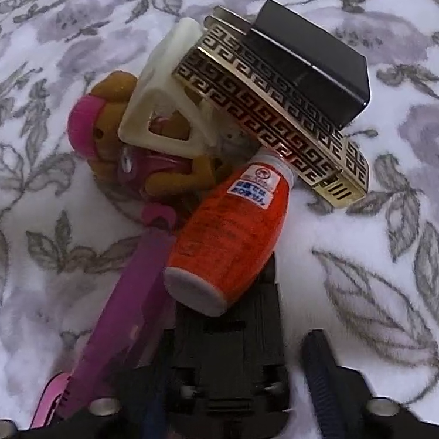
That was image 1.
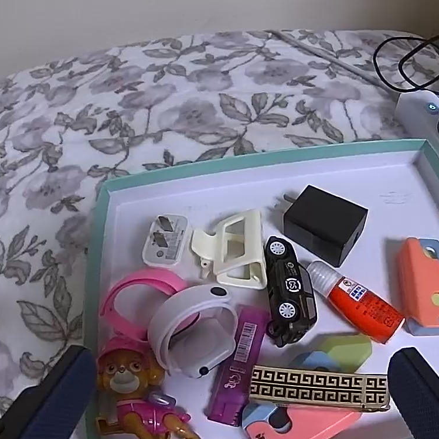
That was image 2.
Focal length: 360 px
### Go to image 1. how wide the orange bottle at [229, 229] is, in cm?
2.7 centimetres.

